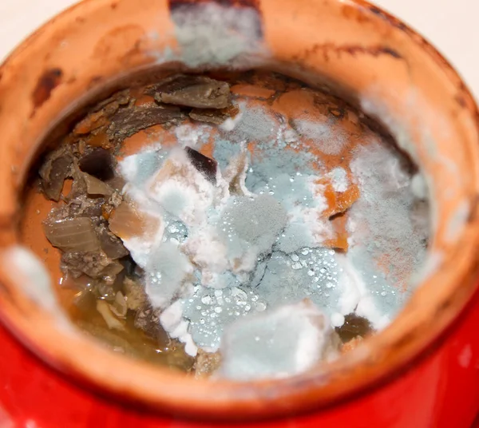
Whats the length of the brown food chunk near 193,92
Answer in centimeters. Reply in plain English. -> I'd say 2.5cm.
Say how far the brown food chunk near 193,92 is from the orange food piece near 132,222. Answer in centimeters. Reply in plain English. -> About 4.9cm apart.
